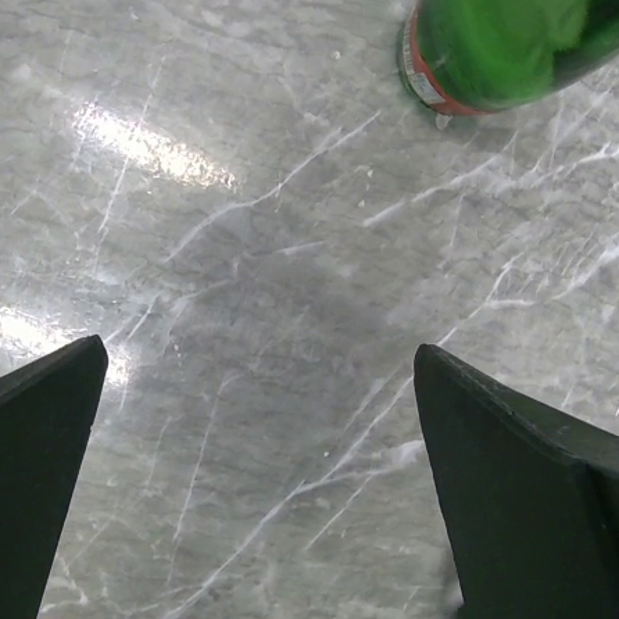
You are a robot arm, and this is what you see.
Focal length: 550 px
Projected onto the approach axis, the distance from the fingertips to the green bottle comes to 11.2cm.
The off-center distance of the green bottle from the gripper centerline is 8.5cm right.
